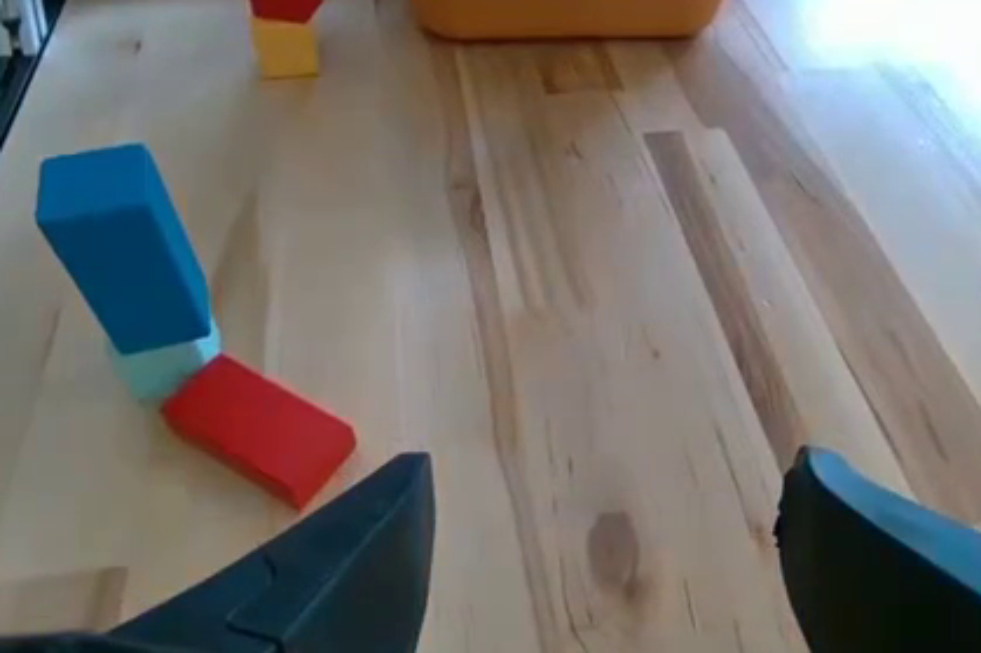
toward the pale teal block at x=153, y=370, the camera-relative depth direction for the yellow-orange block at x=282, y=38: closer
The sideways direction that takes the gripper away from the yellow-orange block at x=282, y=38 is right.
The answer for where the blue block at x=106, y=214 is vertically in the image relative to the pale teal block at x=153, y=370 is up.
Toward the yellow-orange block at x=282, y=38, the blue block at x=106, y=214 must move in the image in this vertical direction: up.
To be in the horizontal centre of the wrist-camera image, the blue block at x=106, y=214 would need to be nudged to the right.
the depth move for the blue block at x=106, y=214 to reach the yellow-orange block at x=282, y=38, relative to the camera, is farther
